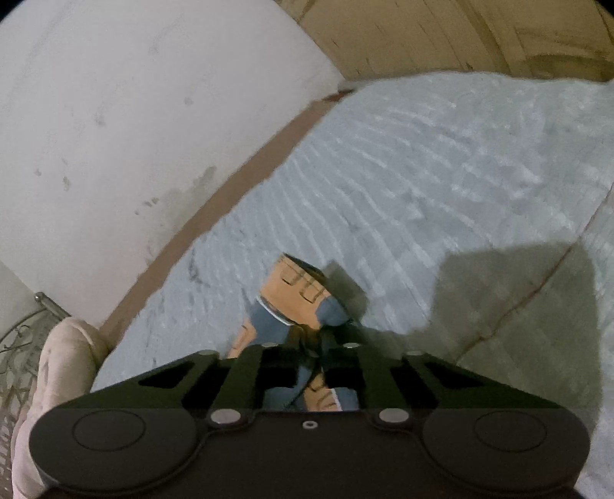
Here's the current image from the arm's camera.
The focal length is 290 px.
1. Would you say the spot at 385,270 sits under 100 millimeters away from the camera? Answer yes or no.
no
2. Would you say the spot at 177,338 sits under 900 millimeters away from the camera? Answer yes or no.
yes
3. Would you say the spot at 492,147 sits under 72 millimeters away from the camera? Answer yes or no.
no
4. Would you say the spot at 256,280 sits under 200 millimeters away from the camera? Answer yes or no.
no
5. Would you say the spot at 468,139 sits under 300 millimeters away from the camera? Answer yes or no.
yes
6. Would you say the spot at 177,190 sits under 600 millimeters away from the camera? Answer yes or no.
no
